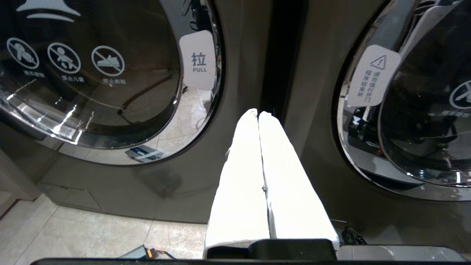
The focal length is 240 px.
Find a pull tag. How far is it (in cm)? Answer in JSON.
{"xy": [198, 61], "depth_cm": 38.3}
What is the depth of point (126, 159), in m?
0.544
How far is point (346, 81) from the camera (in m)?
0.370
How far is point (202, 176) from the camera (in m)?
0.601
